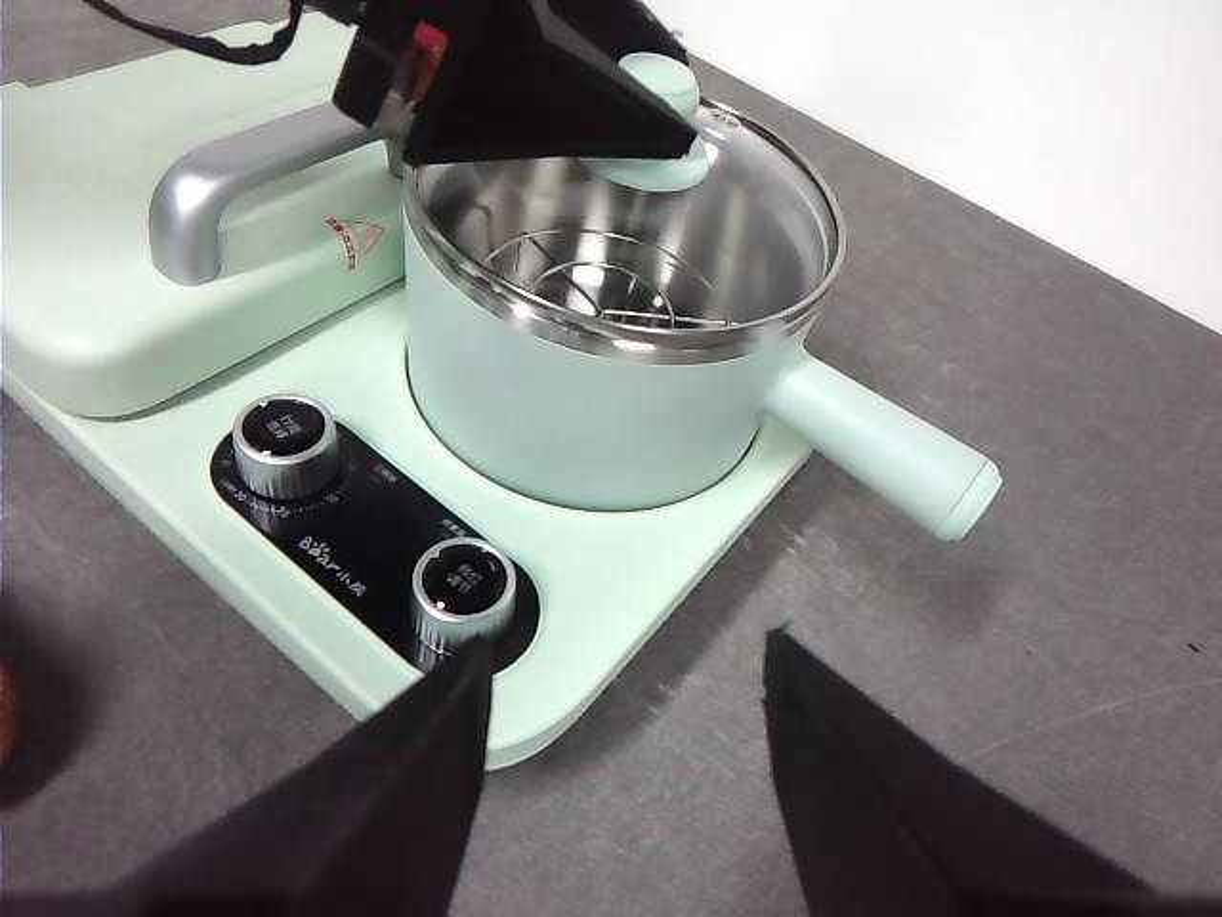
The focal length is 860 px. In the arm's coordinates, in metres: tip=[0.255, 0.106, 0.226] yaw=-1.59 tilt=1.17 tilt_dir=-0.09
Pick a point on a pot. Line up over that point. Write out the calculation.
Pot: at (575, 402)
Spot straight below the gripper: below the picture
Gap right in the picture ≈ -0.006 m
Gap up in the picture ≈ 0.145 m
Picture right, in the arm's axes = (cos(yaw), sin(yaw)) = (cos(-1.59), sin(-1.59)) = (-0.019, -1.000)
Picture up, in the arm's axes = (-sin(yaw), cos(yaw)) = (1.000, -0.019)
Move = gap right * picture right + gap up * picture up = -0.006 * (-0.019, -1.000) + 0.145 * (1.000, -0.019) = (0.145, 0.003) m
New position = tip + move = (0.255, 0.106) + (0.145, 0.003) = (0.400, 0.109) m
Distance to move = sqrt(0.145^2 + 0.003^2) = 0.145 m
Lined up before the move (within 0.02 m)? 0.145 >= 0.02, so no
